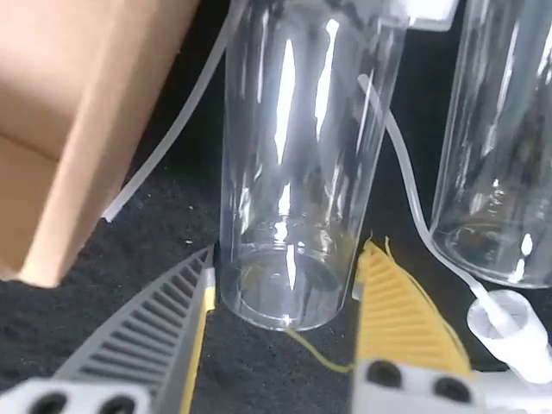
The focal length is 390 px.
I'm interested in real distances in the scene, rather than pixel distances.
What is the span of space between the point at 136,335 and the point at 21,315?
0.122 m

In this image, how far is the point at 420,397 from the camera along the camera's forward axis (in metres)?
0.072

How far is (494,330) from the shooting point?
0.539 feet

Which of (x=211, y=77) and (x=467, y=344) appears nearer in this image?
(x=211, y=77)

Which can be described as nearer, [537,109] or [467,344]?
[537,109]

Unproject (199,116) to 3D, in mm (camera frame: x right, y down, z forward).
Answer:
(-24, -30, 139)

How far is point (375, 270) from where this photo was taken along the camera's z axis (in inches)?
4.37

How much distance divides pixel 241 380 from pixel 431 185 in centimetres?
12.5

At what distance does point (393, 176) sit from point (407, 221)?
1.9 cm

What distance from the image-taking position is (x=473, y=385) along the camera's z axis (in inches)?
2.89

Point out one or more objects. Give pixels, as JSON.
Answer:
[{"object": "cardboard box", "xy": [77, 129]}, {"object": "clear bottle", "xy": [298, 164]}]

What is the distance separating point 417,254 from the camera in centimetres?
15.8

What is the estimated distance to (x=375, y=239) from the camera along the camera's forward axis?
156 mm

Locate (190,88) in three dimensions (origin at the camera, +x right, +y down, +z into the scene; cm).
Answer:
(-2.6, -3.9, 13.6)

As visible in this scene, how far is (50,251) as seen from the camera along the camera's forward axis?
9.2 cm

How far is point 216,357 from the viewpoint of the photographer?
0.600 ft

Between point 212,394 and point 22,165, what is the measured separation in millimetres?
133
